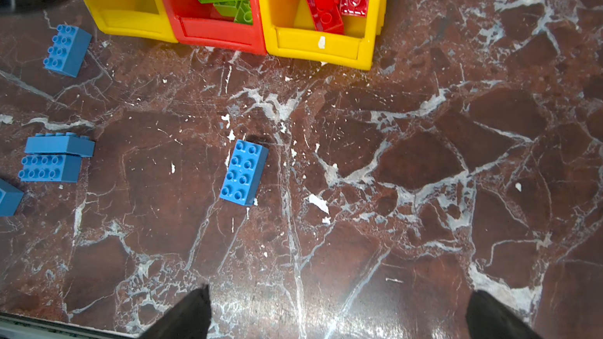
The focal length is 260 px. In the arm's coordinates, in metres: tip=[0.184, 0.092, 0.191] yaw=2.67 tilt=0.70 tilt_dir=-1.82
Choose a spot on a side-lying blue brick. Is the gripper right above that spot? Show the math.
Side-lying blue brick: at (51, 143)
Going straight down, the gripper lands at: (365, 243)
Gap right in the picture ≈ -0.381 m
Gap up in the picture ≈ 0.111 m
Picture right, in the arm's axes = (cos(yaw), sin(yaw)) = (cos(2.67), sin(2.67)) = (-0.891, 0.454)
Picture up, in the arm's axes = (-sin(yaw), cos(yaw)) = (-0.454, -0.891)
Move = gap right × picture right + gap up × picture up = -0.381 × (-0.891, 0.454) + 0.111 × (-0.454, -0.891) = (0.289, -0.272) m
New position = tip + move = (0.184, 0.092) + (0.289, -0.272) = (0.473, -0.180) m
Distance to move = √(0.289² + (-0.272)²) = 0.397 m
Lined up (within 0.02 m)? 0.397 ≥ 0.02, so no
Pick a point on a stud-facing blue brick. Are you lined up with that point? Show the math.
Stud-facing blue brick: at (59, 167)
Going straight down, the gripper lands at: (365, 243)
Gap right in the picture ≈ -0.379 m
Gap up in the picture ≈ 0.084 m
Picture right, in the arm's axes = (cos(yaw), sin(yaw)) = (cos(2.67), sin(2.67)) = (-0.891, 0.454)
Picture up, in the arm's axes = (-sin(yaw), cos(yaw)) = (-0.454, -0.891)
Move = gap right × picture right + gap up × picture up = -0.379 × (-0.891, 0.454) + 0.084 × (-0.454, -0.891) = (0.300, -0.247) m
New position = tip + move = (0.184, 0.092) + (0.300, -0.247) = (0.484, -0.155) m
Distance to move = √(0.300² + (-0.247)²) = 0.389 m
Lined up (within 0.02 m)? 0.389 ≥ 0.02, so no
